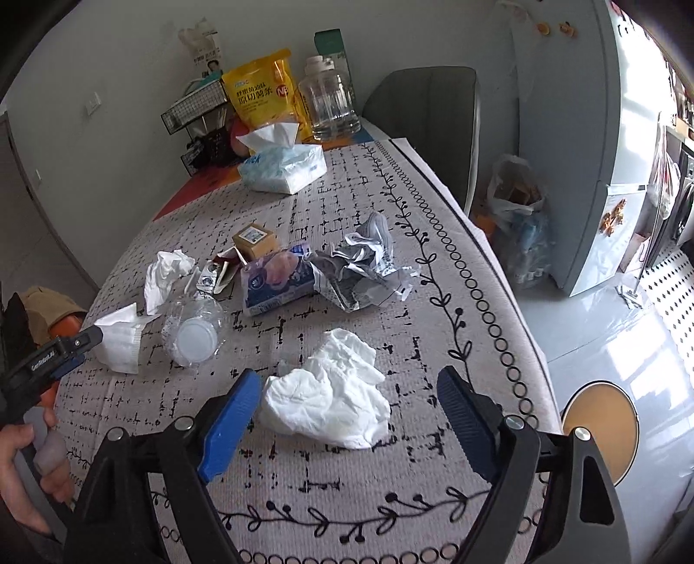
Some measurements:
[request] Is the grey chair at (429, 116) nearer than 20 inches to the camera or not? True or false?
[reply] false
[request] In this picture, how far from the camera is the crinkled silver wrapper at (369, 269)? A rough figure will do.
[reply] roughly 7 inches
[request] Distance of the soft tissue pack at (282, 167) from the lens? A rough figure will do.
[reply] roughly 14 inches
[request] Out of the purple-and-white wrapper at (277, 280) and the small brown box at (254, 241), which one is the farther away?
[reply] the small brown box
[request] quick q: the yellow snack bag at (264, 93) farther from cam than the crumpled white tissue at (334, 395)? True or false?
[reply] true
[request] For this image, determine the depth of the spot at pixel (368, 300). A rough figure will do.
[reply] roughly 8 inches
